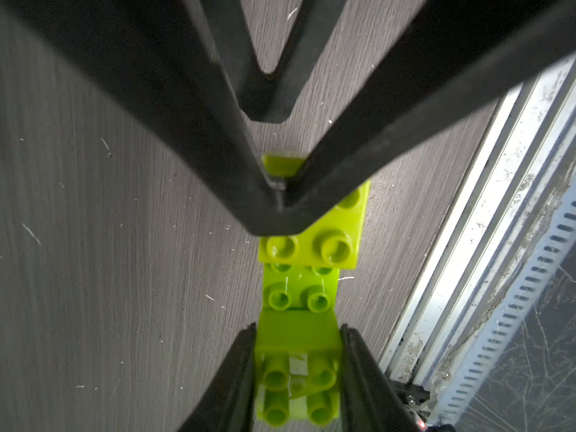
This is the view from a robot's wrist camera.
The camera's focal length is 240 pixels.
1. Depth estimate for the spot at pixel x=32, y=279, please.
~251 millimetres
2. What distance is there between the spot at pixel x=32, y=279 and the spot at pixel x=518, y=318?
~505 millimetres
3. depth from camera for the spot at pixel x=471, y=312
~254 millimetres
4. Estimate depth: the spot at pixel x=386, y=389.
~67 millimetres
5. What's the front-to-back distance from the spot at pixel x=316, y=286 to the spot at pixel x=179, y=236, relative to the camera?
~140 millimetres
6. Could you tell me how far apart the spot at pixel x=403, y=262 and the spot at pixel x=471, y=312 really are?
~97 millimetres
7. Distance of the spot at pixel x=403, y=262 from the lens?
~238 millimetres
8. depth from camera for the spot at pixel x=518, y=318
~255 millimetres
